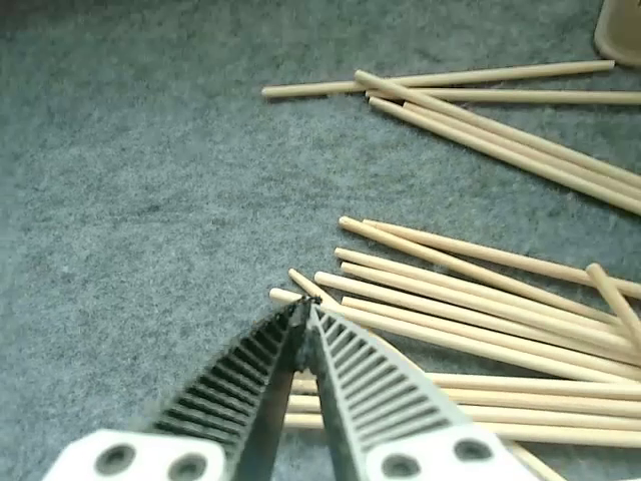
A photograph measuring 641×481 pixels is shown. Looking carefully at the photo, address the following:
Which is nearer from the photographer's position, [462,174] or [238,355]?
[238,355]

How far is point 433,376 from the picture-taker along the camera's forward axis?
0.187 m

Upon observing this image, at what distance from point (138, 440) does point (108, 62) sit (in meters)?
0.319

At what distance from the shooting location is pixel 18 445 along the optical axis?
215 mm

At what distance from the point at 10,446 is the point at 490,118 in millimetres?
292

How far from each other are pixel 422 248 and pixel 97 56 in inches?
10.84

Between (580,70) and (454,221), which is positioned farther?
(580,70)

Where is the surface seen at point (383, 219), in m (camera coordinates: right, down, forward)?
(0.032, -0.010, 0.230)

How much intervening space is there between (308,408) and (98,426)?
0.331 ft

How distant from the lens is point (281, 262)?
23.0cm

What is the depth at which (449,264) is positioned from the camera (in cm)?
20.9

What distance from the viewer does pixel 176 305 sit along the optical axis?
0.231 m

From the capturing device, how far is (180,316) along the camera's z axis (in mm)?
228

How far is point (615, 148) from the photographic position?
0.733ft

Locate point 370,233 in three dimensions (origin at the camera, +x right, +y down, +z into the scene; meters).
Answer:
(0.024, -0.003, 0.223)

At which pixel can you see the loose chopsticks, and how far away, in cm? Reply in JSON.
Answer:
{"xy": [471, 302], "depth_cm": 19.8}

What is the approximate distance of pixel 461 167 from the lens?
235 millimetres

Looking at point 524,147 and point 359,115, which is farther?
point 359,115
